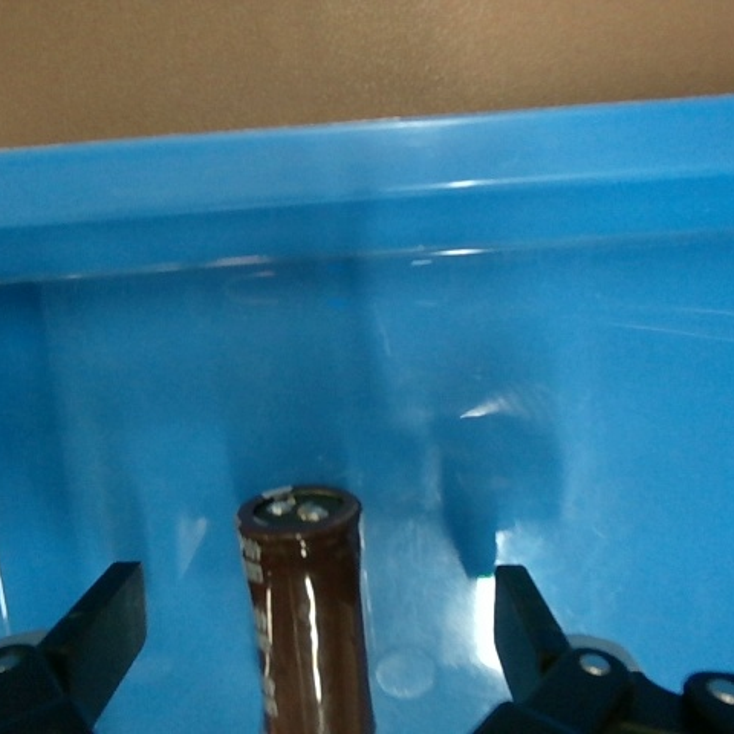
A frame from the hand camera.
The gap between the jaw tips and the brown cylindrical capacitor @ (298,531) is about 4.5 cm.
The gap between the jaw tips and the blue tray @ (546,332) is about 9.4 cm.
